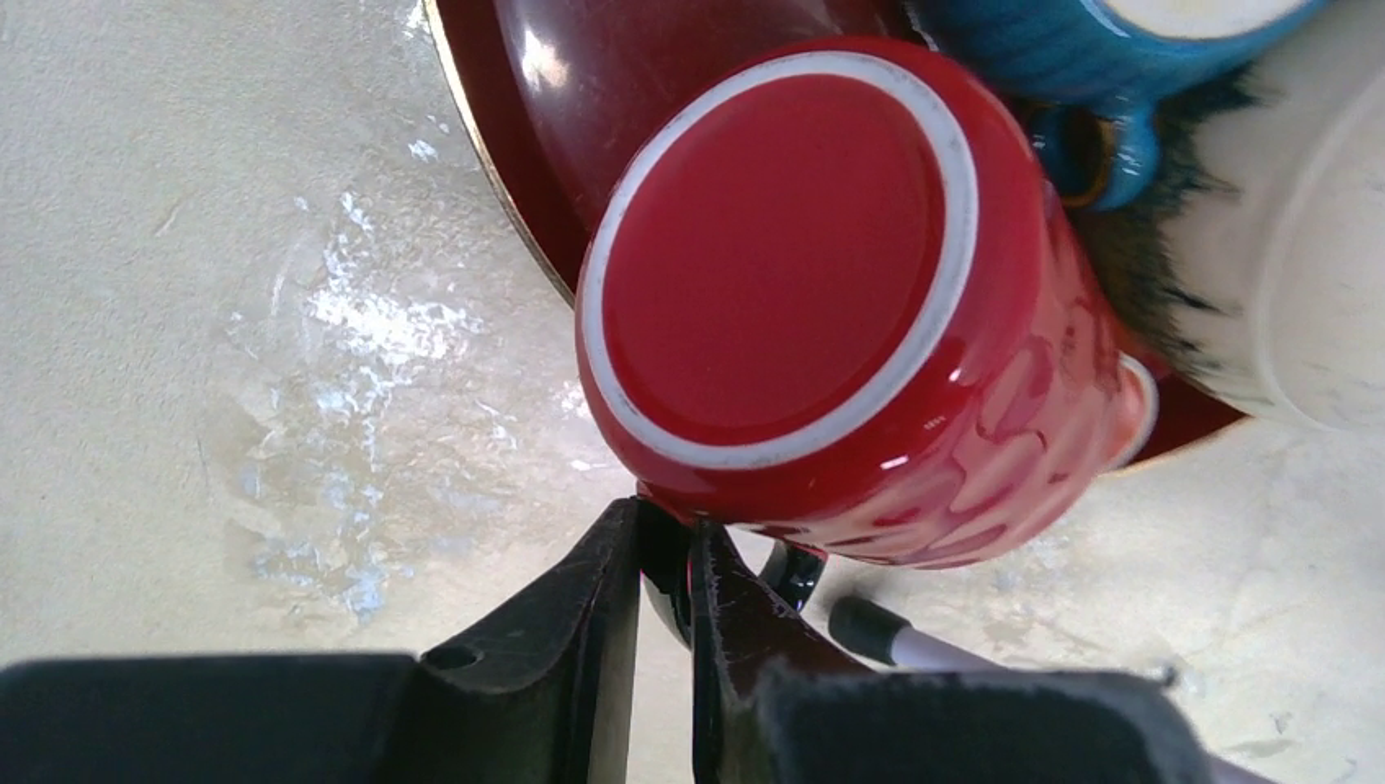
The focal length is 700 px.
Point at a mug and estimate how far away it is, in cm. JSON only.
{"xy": [868, 392], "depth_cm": 9.6}
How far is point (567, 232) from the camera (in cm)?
17.4
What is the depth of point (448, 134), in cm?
17.5
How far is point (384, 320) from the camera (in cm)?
19.4
